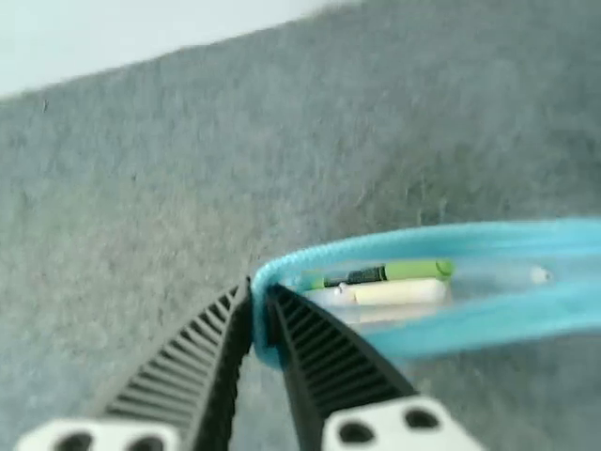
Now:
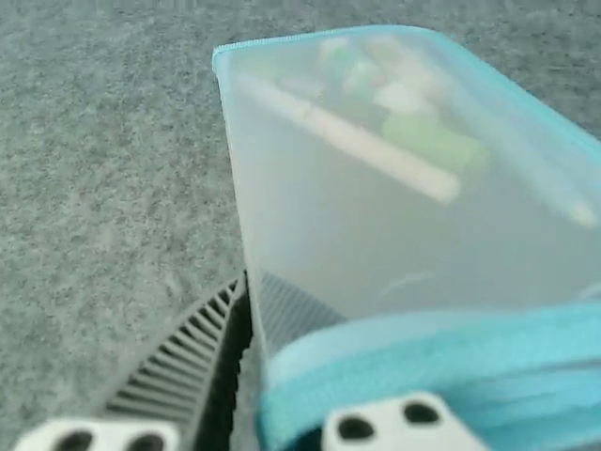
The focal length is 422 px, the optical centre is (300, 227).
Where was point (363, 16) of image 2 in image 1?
[436, 122]
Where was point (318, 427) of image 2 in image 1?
on the gripper
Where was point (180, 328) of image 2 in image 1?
on the gripper
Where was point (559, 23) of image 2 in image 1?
[591, 129]
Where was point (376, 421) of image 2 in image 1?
on the gripper
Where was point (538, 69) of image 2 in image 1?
[569, 173]
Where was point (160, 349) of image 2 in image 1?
on the gripper
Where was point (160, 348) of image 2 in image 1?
on the gripper
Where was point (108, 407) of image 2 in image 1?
on the gripper
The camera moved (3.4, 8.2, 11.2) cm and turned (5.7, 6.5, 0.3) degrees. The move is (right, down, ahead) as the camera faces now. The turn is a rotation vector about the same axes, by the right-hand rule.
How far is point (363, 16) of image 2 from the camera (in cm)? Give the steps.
Match in image 1: (436, 122)
Lens distortion: small
With the camera's turn undone = (436, 122) rotated by (-5.7, -6.5, -0.3) degrees = (382, 167)
Disparity in y = 167 − 16 = 151 px
Pixels from centre = 167 − 227 = -60 px
Depth = (focal length × move down − pixels from centre × move ahead) / disparity = (422 × 8.2 − (-60) × 11.2) / 151 = (3460.4 − (-672)) / 151 = 4132.4 / 151 = 27.4 cm
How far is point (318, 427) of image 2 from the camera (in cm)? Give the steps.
Match in image 1: it moves with the camera, so can't triangulate
Depth by eye ≈ 7.0 cm
